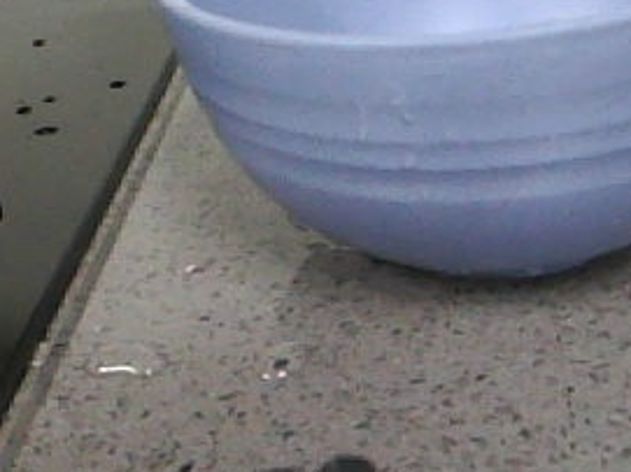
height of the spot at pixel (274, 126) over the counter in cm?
5.5 centimeters

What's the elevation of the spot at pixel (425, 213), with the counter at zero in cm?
3.6 centimeters

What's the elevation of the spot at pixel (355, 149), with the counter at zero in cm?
5.2 centimeters

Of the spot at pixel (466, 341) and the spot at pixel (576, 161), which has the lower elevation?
the spot at pixel (466, 341)

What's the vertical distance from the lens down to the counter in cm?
14.4 centimeters

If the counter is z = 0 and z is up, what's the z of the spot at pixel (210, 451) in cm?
0.0 centimeters

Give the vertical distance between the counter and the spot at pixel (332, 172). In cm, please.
4.5 centimeters

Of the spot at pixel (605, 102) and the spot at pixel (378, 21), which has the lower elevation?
the spot at pixel (378, 21)

